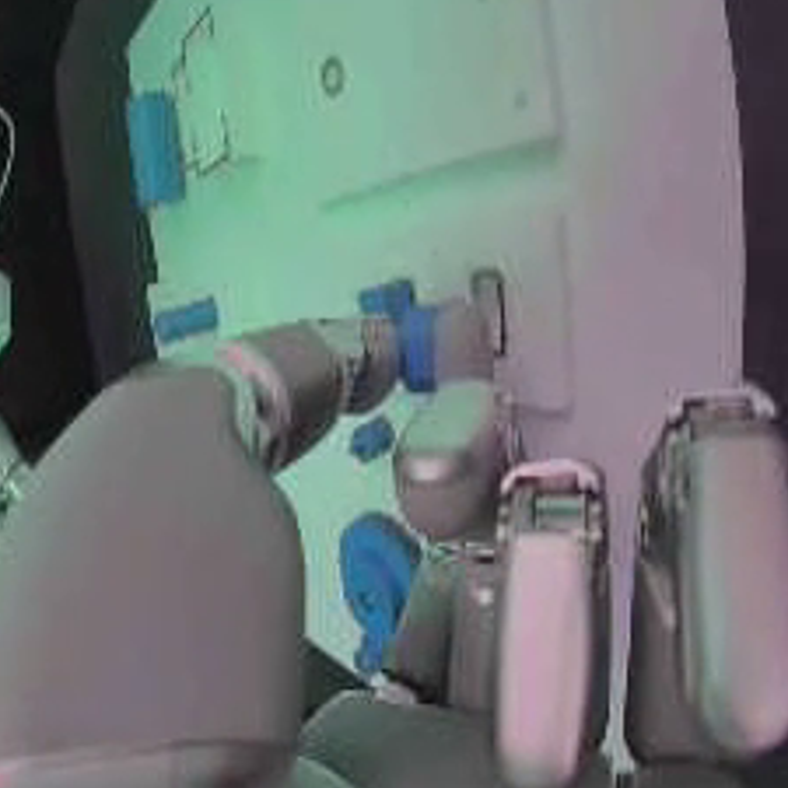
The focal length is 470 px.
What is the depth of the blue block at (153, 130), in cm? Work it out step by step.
Real size ≈ 6.2 cm
Endpoints: (149, 92), (161, 200)
Size in pixels = √((161 − 149)² + (200 − 92)²) = 109 px
Distance from the camera = focal length × real size ÷ size in pixels = 470 × 6.2 ÷ 109 = 26.7 cm
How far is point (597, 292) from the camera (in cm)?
12.7
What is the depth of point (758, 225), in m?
0.089
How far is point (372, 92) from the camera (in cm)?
15.8
